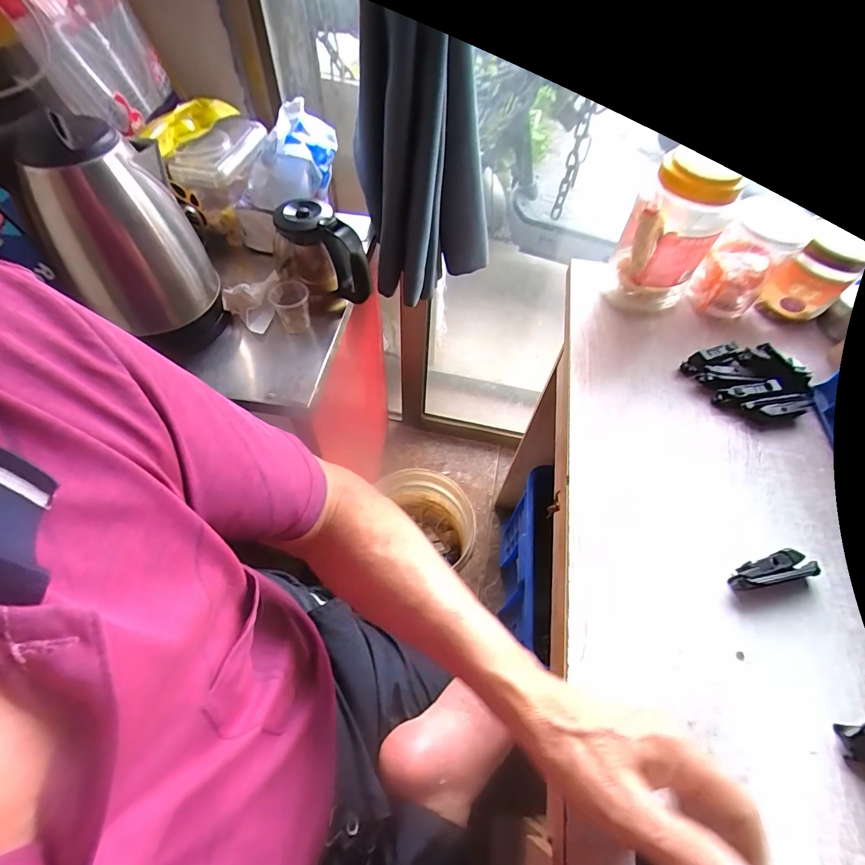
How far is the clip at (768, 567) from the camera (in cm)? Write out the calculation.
Opposite edges: (727, 581), (818, 563)
Real span ≈ 7.9 cm
Span in the image = √((818 - 727)² + (581 - 563)²) = 93 px
Focal length ≈ 420 px
Depth = focal length × real span / span in the image = 420 × 7.9 / 93 = 35.7 cm
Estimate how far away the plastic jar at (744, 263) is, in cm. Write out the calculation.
Opposite edges: (789, 201), (713, 317)
Real span ≈ 16.7 cm
Span in the image = √((789 - 713)² + (317 - 201)²) = 139 px
Depth = focal length × real span / span in the image = 420 × 16.7 / 139 = 50.5 cm
